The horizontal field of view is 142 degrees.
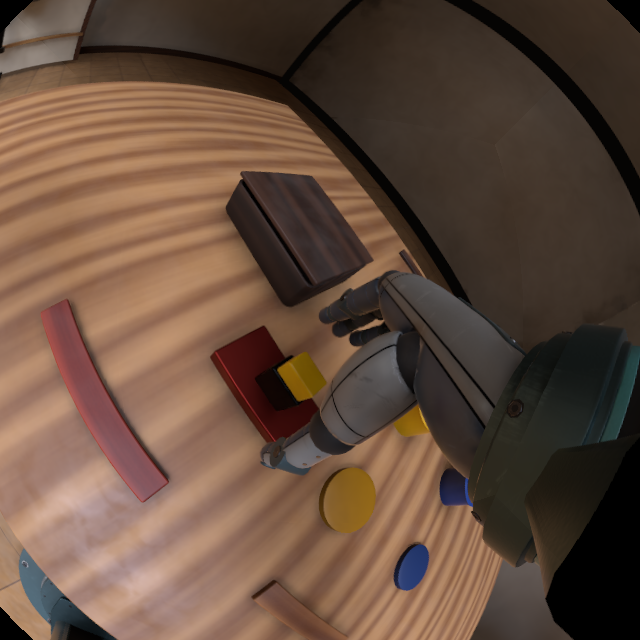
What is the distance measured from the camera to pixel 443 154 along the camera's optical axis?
2.89 m

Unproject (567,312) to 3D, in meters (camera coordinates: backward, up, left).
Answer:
(-2.528, 0.109, -3.581)

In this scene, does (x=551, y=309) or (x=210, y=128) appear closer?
(x=210, y=128)

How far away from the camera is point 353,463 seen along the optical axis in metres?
0.26

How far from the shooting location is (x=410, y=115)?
287.0 centimetres

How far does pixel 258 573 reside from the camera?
0.14m

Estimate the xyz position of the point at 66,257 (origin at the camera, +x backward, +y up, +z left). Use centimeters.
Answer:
(-15.2, 5.8, 23.4)

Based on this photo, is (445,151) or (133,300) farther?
(445,151)

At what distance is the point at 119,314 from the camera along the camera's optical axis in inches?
6.90

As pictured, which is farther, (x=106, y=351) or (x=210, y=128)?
(x=210, y=128)

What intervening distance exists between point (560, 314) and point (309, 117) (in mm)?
4613

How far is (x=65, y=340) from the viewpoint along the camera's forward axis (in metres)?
0.13

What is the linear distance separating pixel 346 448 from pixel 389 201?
11.278ft

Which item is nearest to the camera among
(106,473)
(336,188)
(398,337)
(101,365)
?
(398,337)

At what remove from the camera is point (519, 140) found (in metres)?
2.12

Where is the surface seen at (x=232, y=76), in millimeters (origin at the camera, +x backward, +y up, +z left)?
(-2262, 3310, 1189)

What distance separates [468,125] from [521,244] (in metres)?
1.83

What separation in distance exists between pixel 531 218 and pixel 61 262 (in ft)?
13.45

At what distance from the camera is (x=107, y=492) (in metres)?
0.11

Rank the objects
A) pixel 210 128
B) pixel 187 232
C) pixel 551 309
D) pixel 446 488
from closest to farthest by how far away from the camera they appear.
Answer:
pixel 187 232
pixel 446 488
pixel 210 128
pixel 551 309

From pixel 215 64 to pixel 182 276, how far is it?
172.63 inches

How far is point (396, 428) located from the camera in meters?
0.32

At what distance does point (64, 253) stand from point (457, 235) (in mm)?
4015
